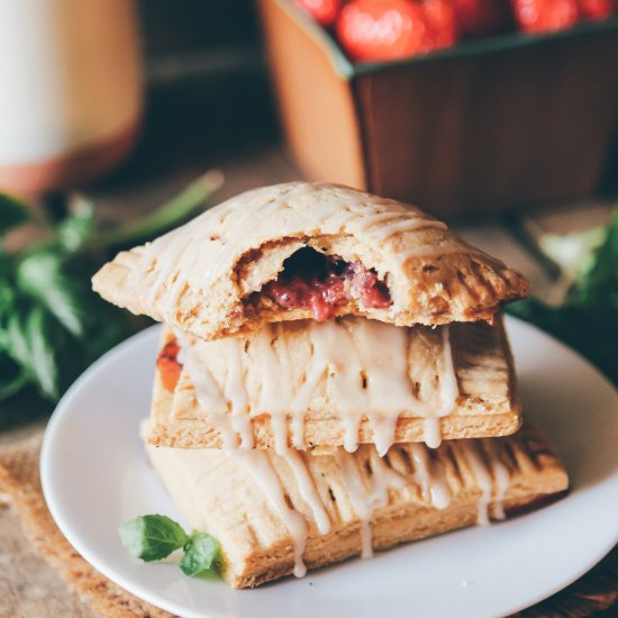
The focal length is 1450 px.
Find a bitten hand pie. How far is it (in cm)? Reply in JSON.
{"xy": [306, 266], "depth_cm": 36.0}
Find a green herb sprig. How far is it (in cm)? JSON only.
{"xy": [170, 541], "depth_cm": 36.0}
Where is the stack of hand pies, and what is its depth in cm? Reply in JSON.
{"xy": [329, 378], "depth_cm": 35.9}
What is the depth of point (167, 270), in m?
0.362
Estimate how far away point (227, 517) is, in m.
0.361
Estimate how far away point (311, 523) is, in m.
0.360
